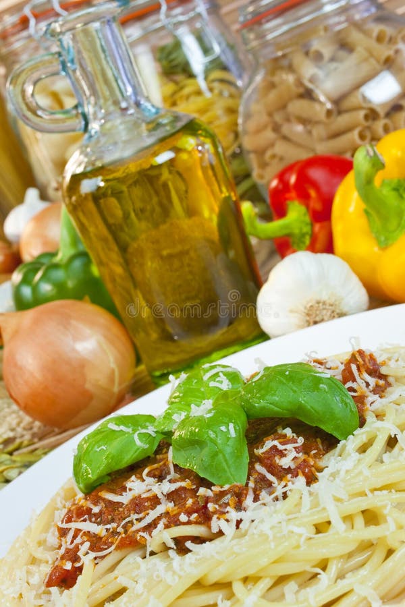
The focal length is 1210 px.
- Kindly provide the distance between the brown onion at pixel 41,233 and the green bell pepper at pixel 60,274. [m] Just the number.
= 0.139
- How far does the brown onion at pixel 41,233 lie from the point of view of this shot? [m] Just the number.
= 1.002
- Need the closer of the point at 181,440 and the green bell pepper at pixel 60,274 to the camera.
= point at 181,440
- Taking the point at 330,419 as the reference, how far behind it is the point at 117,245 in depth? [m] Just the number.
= 0.187
